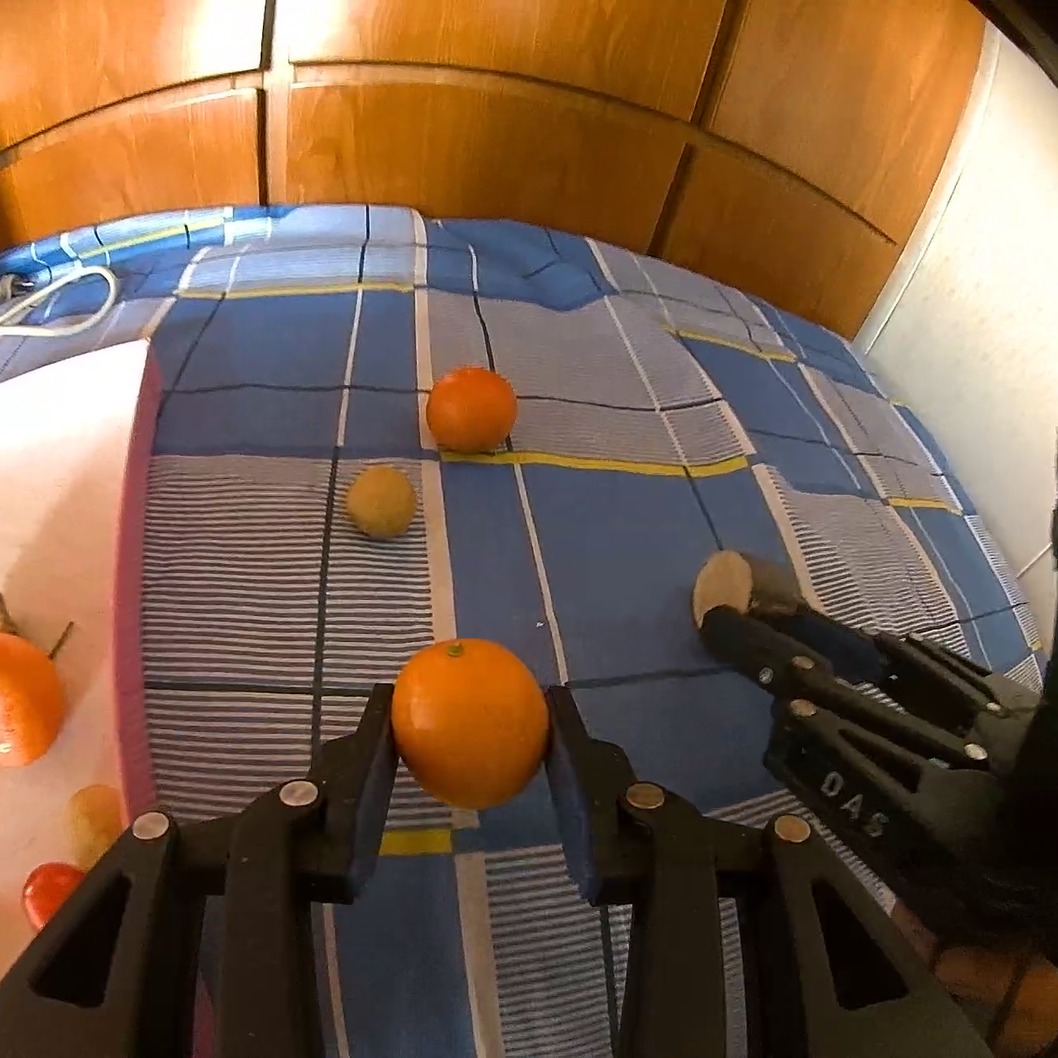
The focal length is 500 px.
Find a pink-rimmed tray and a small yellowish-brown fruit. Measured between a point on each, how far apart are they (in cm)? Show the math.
Pink-rimmed tray: at (136, 522), depth ~ 15.5 cm
Small yellowish-brown fruit: at (380, 501), depth ~ 17.5 cm
Gap across the image ~ 9.2 cm
Depth gap = 17.5 - 15.5 = 2.0 cm
Total distance = sqrt(gap across the image**2 + depth gap**2) = sqrt(9.2**2 + 2.0**2) = 9.4 cm
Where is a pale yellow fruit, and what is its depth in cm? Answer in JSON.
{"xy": [95, 819], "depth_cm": 8.9}
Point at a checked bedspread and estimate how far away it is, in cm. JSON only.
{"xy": [636, 408], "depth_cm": 26.1}
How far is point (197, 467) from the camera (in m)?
0.190
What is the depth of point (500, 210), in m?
0.381
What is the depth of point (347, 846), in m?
0.069
